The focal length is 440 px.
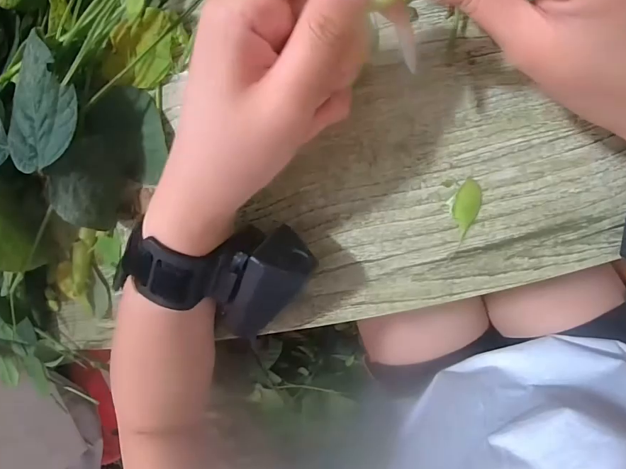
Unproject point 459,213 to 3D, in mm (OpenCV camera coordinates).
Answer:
(76, -10, 218)

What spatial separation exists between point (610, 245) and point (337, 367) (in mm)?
829

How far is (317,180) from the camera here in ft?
0.808

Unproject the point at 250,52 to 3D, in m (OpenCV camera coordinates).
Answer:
(-0.024, -0.063, 0.144)

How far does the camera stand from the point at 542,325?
388 mm

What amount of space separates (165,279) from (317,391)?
2.748 ft

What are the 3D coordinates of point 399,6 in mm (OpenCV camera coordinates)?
(30, -86, 147)

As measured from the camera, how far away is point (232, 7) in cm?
13.6

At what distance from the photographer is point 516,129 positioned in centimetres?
20.2

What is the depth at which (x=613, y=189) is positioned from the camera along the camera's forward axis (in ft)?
0.625

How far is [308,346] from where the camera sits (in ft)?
3.195

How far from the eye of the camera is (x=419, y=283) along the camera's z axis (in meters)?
0.238

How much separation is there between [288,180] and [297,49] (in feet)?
0.375

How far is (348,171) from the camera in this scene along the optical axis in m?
0.239

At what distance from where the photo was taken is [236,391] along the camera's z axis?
96.0 cm
